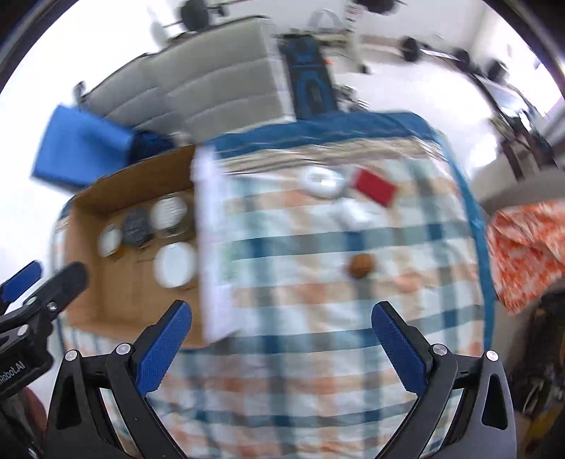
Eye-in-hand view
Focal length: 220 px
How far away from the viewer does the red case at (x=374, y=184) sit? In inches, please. 12.1 in
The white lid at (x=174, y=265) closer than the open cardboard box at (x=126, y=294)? Yep
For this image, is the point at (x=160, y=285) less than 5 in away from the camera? Nope
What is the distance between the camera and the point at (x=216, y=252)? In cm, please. 24.0 cm
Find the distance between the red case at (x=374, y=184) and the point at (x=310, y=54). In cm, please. 142.0 cm
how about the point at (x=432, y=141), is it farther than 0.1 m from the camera Yep
